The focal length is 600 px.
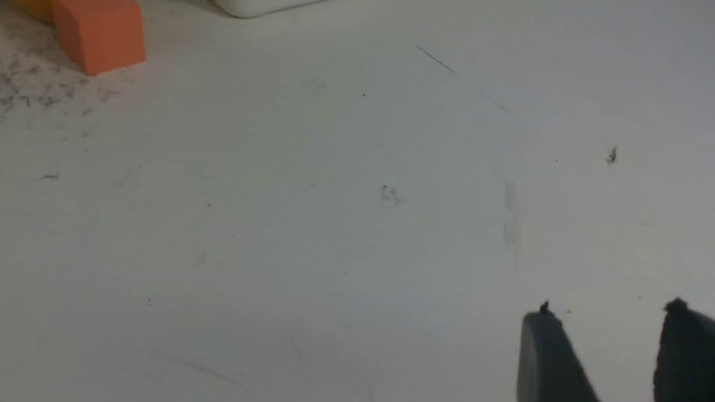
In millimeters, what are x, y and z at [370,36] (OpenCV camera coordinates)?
(9, -113, 418)

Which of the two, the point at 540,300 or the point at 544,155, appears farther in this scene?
the point at 544,155

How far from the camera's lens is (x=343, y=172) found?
1.022 ft

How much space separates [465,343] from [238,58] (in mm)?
234

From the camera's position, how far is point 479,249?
0.281m

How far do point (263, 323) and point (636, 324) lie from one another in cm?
16.0

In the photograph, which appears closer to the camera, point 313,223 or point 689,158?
point 313,223

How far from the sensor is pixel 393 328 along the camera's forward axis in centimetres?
24.4

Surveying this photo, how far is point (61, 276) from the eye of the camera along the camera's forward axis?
9.72 inches

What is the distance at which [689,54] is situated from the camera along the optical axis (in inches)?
17.76

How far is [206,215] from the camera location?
10.99 inches

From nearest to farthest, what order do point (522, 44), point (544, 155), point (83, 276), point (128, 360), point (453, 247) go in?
point (128, 360) < point (83, 276) < point (453, 247) < point (544, 155) < point (522, 44)

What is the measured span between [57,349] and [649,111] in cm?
35.8

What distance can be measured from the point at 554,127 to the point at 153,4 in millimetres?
275

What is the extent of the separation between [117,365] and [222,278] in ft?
0.172

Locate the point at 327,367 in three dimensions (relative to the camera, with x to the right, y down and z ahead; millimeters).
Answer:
(-11, 63, 228)

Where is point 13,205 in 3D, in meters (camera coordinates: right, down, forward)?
(-0.151, 0.002, 0.272)

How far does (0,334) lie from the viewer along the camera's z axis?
225 millimetres

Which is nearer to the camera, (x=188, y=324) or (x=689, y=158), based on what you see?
(x=188, y=324)

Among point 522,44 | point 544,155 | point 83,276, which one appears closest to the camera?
point 83,276

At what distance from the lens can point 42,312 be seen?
0.766 ft

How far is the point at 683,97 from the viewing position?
40.4cm

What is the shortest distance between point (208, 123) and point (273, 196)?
67 millimetres
